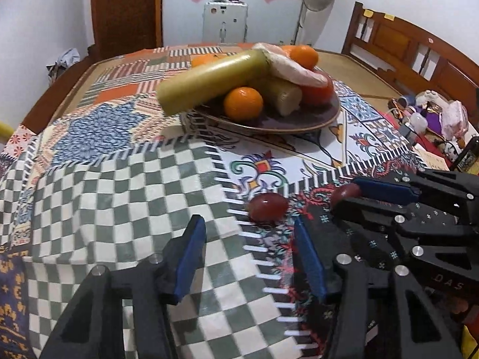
Operator: Comparing the small dark red fruit located at x=267, y=207 with the long yellow-green fruit located at x=199, y=85, which is smaller in real life?
Robot: small dark red fruit
Operator: quick one: does the long yellow-green fruit located at x=199, y=85 move right or left to get to the dark plate located at x=305, y=119?
Robot: right
Operator: Which way does the small dark red fruit located at x=267, y=207 need to move relative to the camera to reach the dark plate located at x=305, y=119, farther or closer?
Robot: farther
Operator: How far should the long yellow-green fruit located at x=199, y=85 move left/right, up/down and forward/back, in the camera's frame, to reach where the small dark red fruit located at x=267, y=207 is? In mm, please. Positive means right and up and forward.
Robot: (+55, -96, -33)
Operator: Picture-wise, is the small dark red fruit located at x=267, y=207 up or down from the dark plate located at x=305, y=119?
Robot: down
